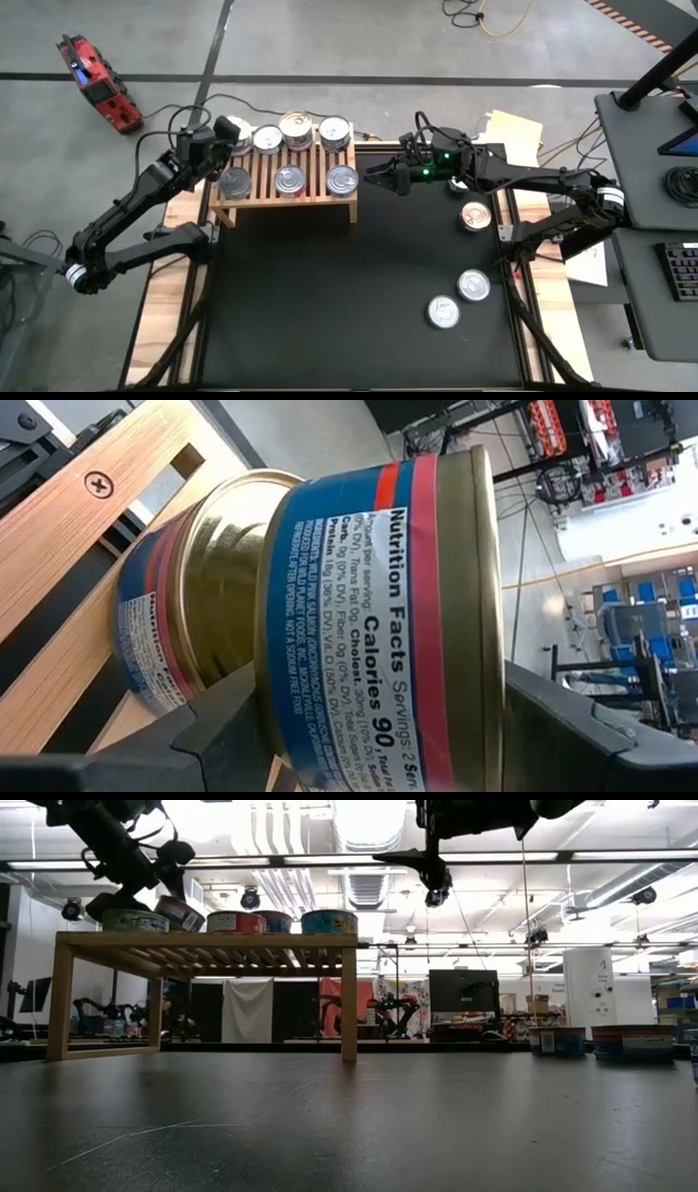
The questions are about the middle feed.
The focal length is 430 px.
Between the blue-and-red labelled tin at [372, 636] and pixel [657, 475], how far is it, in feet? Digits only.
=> 21.9
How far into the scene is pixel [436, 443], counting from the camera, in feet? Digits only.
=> 9.7
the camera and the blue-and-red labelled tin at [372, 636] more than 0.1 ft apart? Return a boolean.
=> true
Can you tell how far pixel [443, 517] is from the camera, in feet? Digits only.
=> 0.3
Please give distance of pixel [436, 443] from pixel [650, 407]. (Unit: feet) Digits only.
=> 4.0
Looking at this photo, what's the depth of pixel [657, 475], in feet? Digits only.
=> 17.5
